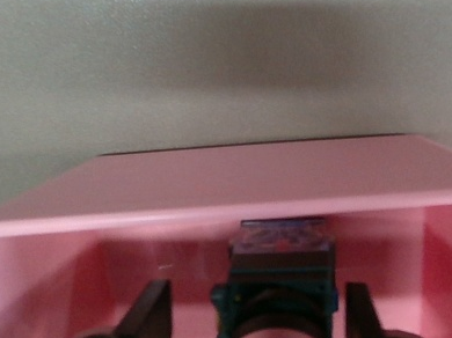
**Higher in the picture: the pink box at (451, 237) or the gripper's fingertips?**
In the picture, the pink box at (451, 237) appears higher than the gripper's fingertips.

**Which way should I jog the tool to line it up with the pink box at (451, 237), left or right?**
My answer: right.

